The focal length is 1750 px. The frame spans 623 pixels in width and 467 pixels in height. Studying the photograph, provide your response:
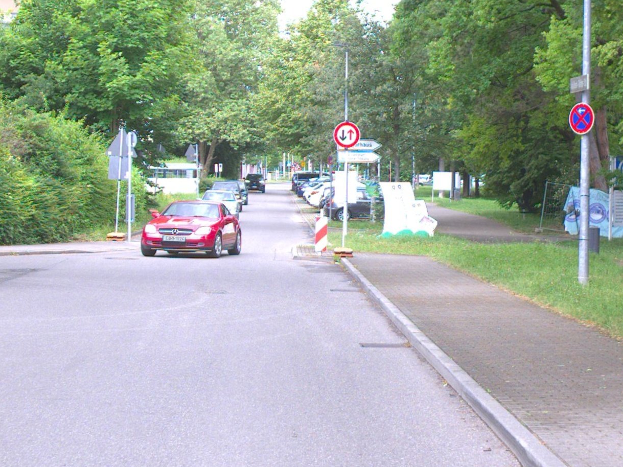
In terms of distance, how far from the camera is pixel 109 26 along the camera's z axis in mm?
60280

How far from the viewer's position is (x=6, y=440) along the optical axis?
35.4ft

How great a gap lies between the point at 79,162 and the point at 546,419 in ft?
110

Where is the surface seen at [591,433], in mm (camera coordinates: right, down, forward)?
(1698, 1202, 10624)

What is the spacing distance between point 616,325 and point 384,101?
38119mm

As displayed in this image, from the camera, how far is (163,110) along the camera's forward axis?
60749mm

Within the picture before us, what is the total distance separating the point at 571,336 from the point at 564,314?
10.7ft

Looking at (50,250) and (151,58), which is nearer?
(50,250)

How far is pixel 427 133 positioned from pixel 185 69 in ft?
33.6

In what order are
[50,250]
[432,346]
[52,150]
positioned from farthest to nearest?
[52,150] → [50,250] → [432,346]

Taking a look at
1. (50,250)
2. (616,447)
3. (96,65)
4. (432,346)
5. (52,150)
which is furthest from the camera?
(96,65)

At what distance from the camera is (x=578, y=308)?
20.7m

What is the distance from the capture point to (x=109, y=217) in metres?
48.2

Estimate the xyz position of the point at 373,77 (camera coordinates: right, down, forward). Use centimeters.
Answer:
(194, -484, 5485)

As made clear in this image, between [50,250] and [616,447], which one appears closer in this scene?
[616,447]

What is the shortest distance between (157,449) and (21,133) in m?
33.5

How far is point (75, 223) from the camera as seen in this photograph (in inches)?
1739

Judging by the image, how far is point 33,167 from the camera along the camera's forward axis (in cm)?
4212

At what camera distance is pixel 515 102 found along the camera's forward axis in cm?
6493

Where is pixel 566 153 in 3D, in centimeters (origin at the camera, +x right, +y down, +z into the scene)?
(1109, -349, 7629)

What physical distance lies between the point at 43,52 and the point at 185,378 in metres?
49.2

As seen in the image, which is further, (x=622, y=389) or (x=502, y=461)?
(x=622, y=389)

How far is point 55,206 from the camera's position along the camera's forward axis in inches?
1666
